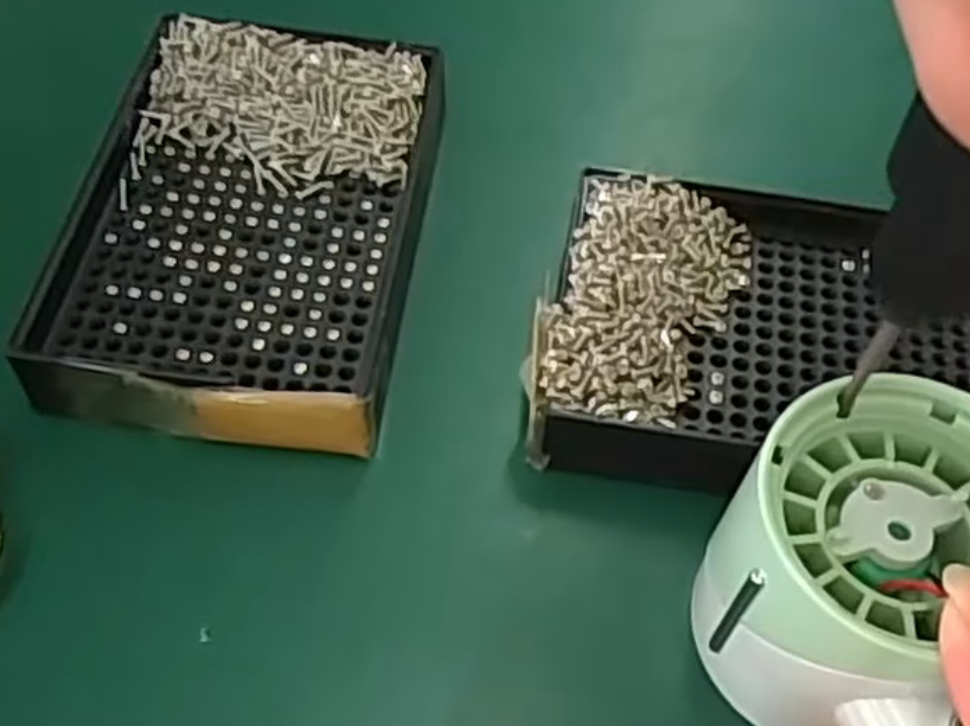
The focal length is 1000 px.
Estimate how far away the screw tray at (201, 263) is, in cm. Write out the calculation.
Endpoints: (273, 27), (187, 439)
Actual size ≈ 12.1 cm
Size in pixels = sqrt((273 - 187)^2 + (439 - 27)^2) = 421 px
Depth = focal length * actual size / size in pixels = 1000 * 12.1 / 421 = 28.7 cm
